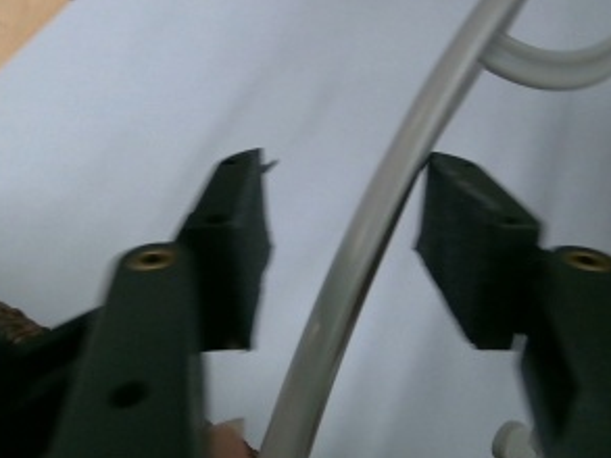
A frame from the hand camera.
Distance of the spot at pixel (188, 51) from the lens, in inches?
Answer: 14.8 inches
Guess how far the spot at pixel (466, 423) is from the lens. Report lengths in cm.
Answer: 26.0 centimetres
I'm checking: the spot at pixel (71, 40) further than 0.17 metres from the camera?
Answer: yes
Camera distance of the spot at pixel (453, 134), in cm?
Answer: 35.0 centimetres
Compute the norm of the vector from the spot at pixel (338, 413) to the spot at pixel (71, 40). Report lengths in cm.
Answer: 35.6 centimetres
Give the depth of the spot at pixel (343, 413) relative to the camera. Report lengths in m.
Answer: 0.260 metres
